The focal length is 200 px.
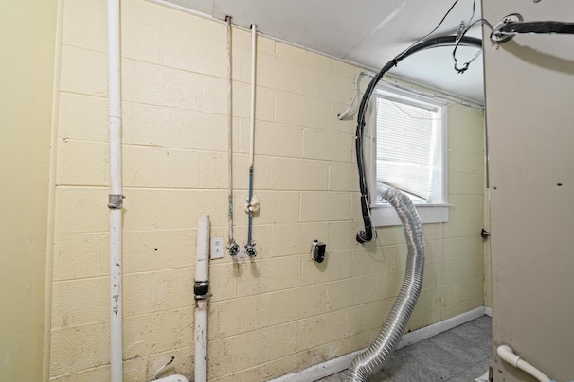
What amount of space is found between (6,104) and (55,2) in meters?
0.62

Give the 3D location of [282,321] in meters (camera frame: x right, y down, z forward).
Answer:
(-0.03, 0.90, 1.40)

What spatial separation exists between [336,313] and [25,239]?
1.80m

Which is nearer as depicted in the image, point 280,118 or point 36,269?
point 36,269

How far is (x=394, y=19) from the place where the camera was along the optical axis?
1.26 meters

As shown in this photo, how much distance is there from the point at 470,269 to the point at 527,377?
86.2 inches

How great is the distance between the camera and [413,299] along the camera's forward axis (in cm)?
158

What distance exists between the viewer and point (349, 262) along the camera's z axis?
5.34 feet

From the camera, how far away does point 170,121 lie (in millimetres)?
1157

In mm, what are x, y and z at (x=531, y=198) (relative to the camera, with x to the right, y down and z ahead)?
(719, 21, 616)

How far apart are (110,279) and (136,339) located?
0.37 meters

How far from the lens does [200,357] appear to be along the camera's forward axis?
1149mm

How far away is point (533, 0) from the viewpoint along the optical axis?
625mm

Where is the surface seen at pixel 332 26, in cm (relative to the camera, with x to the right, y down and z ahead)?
(29, -104, 130)

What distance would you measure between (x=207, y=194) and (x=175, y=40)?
91cm

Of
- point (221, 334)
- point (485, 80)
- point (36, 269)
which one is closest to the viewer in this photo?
point (485, 80)

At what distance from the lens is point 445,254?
2154 millimetres

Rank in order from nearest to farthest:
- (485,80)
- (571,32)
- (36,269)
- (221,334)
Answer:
(571,32) < (485,80) < (36,269) < (221,334)

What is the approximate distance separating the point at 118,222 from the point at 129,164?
0.31 m

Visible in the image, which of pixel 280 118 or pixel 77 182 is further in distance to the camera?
pixel 280 118

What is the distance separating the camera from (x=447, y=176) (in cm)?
221

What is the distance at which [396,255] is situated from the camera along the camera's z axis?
5.98 feet

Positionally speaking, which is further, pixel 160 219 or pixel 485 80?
pixel 160 219
